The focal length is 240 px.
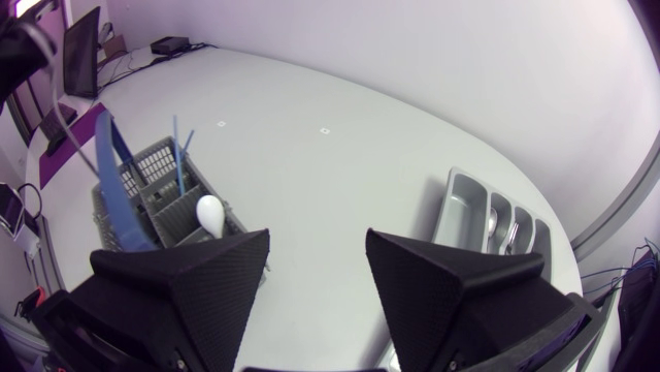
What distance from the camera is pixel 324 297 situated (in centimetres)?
27.5

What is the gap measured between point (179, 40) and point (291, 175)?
3.174ft

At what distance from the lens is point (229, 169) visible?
15.95 inches

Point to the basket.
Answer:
[155, 176]

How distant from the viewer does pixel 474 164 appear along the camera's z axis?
0.477 meters

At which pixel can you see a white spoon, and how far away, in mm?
[209, 214], 199 mm

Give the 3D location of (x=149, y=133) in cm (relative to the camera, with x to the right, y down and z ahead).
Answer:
(-42.0, -9.8, 45.7)

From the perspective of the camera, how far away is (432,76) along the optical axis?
0.550 meters

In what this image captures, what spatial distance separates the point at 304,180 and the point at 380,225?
0.486ft

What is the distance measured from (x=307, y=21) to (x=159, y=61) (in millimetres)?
697

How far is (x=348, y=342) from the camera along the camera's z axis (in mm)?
235

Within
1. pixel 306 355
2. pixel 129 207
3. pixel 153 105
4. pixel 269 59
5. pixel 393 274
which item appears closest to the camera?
pixel 393 274

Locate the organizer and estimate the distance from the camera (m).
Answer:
(459, 207), 0.387 m

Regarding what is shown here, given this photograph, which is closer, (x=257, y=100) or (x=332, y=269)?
(x=332, y=269)

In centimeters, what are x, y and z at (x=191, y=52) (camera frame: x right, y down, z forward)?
(-58.3, -54.9, 83.8)

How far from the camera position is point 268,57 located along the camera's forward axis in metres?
0.779

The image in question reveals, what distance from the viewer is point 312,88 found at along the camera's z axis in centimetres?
62.5

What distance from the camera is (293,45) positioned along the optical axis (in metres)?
0.704

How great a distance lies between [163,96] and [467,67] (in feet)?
2.854

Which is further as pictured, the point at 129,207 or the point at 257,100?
the point at 257,100
